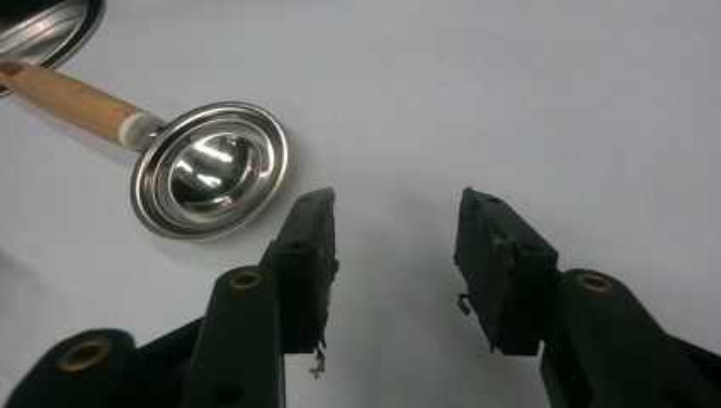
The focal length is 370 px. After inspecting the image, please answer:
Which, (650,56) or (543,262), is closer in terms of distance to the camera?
(543,262)

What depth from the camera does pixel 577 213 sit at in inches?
6.00

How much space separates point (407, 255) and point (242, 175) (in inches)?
3.14

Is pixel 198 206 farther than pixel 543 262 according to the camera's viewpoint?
Yes

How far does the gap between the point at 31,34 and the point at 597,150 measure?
34.7 cm

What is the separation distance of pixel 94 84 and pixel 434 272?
227 mm

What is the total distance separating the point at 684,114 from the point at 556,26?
3.14 inches

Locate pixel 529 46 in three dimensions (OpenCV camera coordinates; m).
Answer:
(0.093, -0.086, 0.201)

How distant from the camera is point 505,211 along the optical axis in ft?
0.286

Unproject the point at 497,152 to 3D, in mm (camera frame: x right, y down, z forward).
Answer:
(63, -24, 170)

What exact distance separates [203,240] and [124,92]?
0.126 m

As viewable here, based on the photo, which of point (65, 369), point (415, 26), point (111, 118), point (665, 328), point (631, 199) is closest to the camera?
point (65, 369)

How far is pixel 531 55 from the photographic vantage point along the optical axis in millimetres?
198

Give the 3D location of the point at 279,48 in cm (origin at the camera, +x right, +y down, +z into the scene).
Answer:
(-4.8, -9.3, 22.0)

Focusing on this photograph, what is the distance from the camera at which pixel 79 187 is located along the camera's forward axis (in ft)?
0.602

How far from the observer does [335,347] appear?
0.446 ft

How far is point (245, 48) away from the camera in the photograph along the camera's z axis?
0.223 metres

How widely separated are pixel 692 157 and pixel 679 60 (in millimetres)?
62

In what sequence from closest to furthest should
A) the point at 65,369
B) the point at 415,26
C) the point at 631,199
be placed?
1. the point at 65,369
2. the point at 631,199
3. the point at 415,26

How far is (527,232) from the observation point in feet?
0.255

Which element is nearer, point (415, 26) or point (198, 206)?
point (198, 206)

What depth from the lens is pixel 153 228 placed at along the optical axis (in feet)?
0.509

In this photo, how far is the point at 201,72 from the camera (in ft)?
0.710
